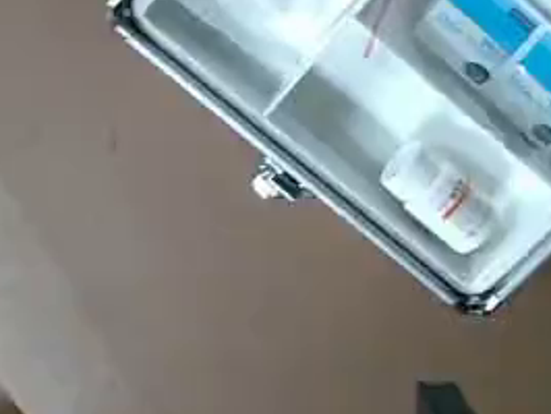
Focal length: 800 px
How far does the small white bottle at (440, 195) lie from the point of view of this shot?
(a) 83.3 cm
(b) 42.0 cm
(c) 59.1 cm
(b) 42.0 cm

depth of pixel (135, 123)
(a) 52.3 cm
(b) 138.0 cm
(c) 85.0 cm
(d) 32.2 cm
(a) 52.3 cm

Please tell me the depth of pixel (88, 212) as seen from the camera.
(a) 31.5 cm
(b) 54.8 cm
(b) 54.8 cm

